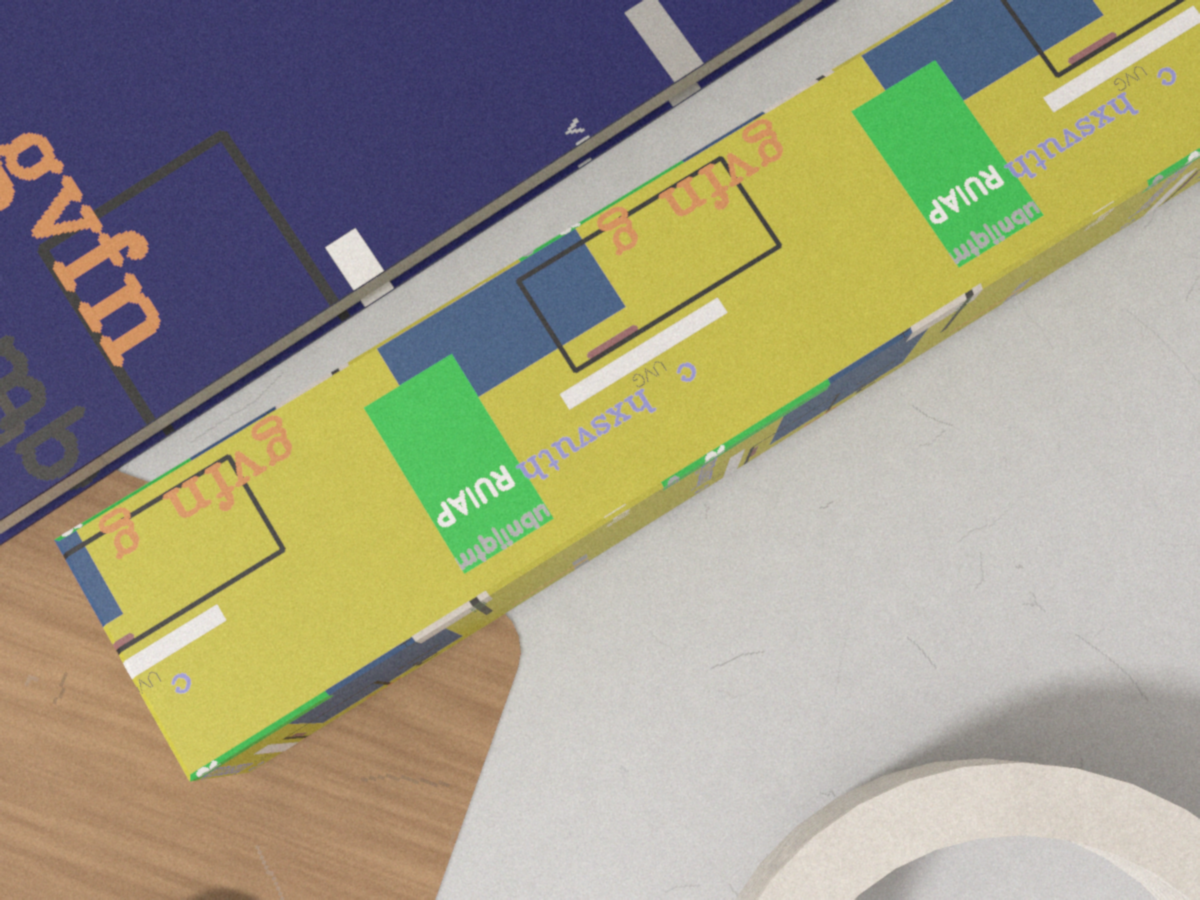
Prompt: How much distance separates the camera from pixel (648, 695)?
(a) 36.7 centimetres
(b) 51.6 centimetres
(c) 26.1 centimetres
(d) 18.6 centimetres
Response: c

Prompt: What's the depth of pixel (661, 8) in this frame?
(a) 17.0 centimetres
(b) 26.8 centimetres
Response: b

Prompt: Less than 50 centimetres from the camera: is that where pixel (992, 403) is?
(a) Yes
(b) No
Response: a

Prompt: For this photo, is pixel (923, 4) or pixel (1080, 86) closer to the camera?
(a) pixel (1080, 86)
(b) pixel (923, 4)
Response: a

